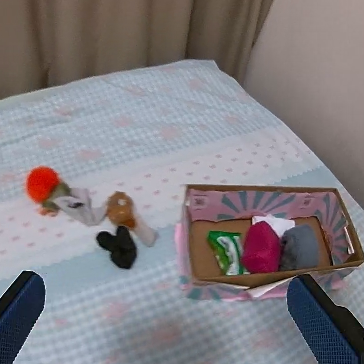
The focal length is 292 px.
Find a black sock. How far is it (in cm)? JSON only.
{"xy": [118, 246], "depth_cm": 49.7}
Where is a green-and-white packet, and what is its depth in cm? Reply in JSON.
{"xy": [227, 251], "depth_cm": 48.3}
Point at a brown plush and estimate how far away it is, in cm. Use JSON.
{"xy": [120, 208], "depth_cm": 53.4}
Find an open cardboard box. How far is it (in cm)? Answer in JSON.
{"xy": [351, 229], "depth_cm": 45.6}
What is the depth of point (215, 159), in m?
0.680
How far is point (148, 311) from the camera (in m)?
0.452
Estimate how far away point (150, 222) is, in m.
0.563
